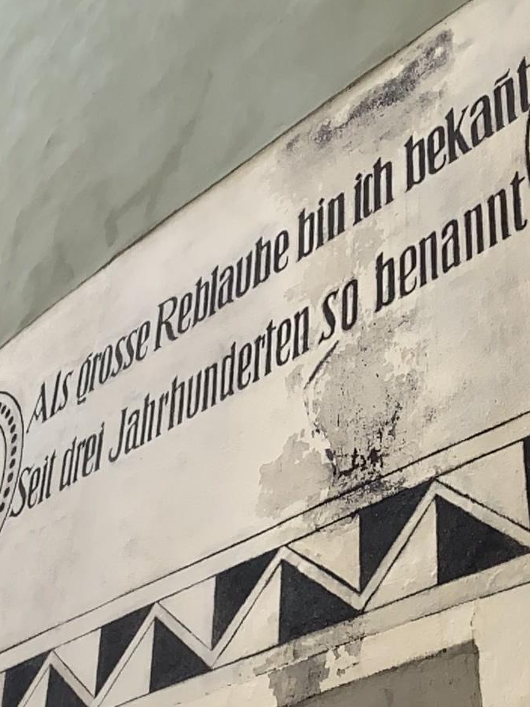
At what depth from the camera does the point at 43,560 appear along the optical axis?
3187mm

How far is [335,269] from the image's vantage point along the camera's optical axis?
8.92ft

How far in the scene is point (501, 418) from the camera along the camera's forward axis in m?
2.14

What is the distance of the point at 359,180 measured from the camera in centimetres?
279

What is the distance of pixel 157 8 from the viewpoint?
4.29 metres

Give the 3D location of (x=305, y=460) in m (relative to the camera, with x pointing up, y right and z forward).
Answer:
(-0.21, 0.08, 2.52)

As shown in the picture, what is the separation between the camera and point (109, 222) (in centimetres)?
368

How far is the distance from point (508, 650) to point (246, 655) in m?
0.66

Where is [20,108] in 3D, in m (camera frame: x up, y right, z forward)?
(0.94, -0.94, 5.08)

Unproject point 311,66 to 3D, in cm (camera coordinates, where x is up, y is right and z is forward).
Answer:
(70, 12, 317)

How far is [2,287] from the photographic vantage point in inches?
166

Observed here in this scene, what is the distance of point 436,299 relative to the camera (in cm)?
242

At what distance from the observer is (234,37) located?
3625 millimetres
